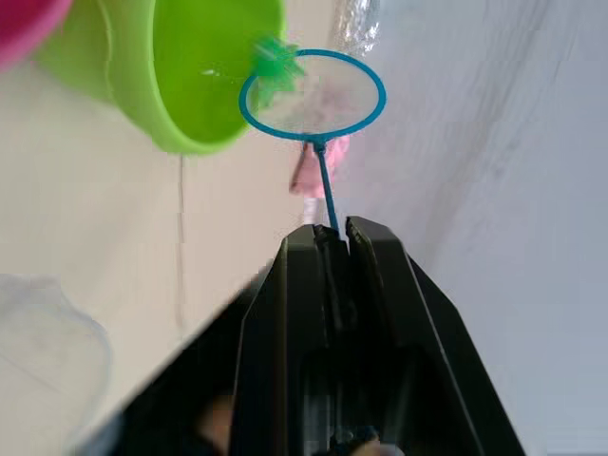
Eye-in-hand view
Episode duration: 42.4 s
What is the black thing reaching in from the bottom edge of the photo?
A gripper
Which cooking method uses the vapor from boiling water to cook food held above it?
Steaming
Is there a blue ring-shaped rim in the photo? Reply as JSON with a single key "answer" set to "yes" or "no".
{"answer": "yes"}
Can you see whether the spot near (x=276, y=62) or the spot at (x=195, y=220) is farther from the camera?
The spot at (x=195, y=220)
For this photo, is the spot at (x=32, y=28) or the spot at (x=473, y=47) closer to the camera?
The spot at (x=32, y=28)
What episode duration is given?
42.4 s
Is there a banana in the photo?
No
